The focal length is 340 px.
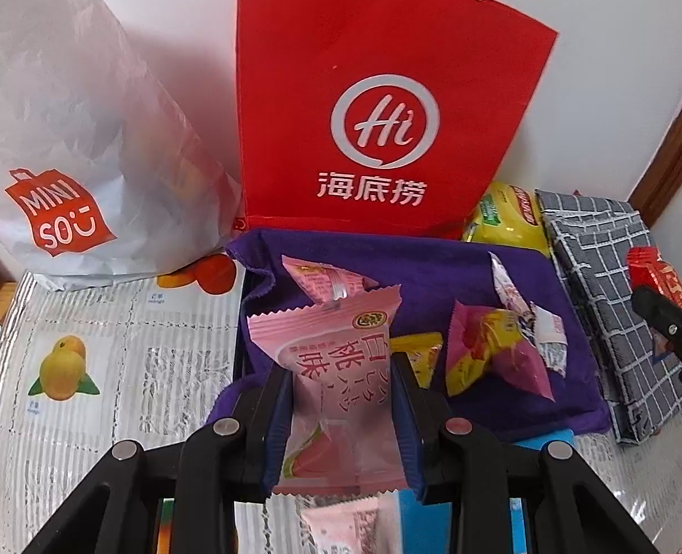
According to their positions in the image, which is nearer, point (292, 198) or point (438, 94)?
point (438, 94)

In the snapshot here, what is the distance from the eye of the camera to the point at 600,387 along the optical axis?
25.7 centimetres

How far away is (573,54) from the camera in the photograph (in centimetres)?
28.5

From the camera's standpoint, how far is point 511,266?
35.7cm

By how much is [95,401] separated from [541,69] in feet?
1.47

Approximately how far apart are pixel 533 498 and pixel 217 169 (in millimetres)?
336

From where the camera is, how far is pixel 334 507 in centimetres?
19.4

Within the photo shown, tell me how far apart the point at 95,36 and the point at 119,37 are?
1.12 inches

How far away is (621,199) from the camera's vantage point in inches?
19.49

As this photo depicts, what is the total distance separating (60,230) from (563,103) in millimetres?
580

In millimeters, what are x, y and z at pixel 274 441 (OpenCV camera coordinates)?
(-17, 41, 79)

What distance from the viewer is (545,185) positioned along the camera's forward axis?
0.45 meters

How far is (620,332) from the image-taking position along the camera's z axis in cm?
28.2

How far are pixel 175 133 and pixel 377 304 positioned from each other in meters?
0.23

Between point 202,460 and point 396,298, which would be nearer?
point 202,460

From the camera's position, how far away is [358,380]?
10.5 cm

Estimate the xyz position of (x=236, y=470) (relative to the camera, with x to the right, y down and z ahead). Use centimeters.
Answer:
(-2.3, 4.4, 6.6)

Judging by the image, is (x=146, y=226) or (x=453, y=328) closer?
(x=146, y=226)

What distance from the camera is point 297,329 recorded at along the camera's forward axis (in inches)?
4.30

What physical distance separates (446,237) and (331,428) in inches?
11.33

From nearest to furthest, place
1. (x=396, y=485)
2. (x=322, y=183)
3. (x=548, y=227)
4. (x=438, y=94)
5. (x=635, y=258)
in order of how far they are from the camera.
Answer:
(x=396, y=485) → (x=635, y=258) → (x=438, y=94) → (x=322, y=183) → (x=548, y=227)

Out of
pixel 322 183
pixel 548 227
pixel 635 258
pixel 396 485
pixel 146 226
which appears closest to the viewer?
pixel 396 485

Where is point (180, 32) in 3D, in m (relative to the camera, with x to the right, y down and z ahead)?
(-0.150, -0.228, 0.235)
